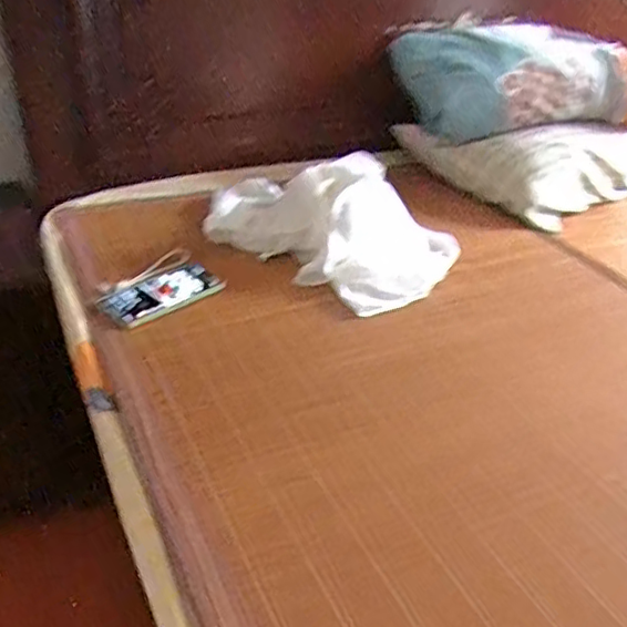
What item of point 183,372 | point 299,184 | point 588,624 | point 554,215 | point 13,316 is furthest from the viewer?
point 554,215

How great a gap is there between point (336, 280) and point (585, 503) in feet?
1.451

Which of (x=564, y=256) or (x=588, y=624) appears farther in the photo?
(x=564, y=256)

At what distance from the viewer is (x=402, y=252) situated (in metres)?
0.976

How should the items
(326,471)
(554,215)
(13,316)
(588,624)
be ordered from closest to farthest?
(588,624) < (326,471) < (13,316) < (554,215)

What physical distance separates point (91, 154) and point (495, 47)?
732 mm

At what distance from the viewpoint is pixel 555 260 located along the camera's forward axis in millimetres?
1033

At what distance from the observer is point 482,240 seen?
1.075 metres

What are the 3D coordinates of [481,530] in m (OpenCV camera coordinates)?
(0.154, 0.198, 0.609)

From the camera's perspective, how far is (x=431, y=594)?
21.83 inches

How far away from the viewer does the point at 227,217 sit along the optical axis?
1.090 metres

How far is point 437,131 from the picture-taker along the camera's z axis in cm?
120.8

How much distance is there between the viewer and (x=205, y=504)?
614 mm

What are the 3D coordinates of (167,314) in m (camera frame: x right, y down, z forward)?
(-0.193, 0.001, 0.882)

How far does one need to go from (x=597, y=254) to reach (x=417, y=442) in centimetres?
55.1

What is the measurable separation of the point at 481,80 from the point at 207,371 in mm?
748

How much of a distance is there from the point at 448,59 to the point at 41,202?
30.36 inches

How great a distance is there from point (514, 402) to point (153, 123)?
785 millimetres

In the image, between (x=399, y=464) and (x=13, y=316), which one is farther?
(x=13, y=316)

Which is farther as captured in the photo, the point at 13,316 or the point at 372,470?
the point at 13,316

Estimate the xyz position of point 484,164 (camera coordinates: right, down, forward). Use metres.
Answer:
(0.306, -0.267, 1.190)

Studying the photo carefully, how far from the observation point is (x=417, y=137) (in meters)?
1.243

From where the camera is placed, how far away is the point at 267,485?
2.077ft
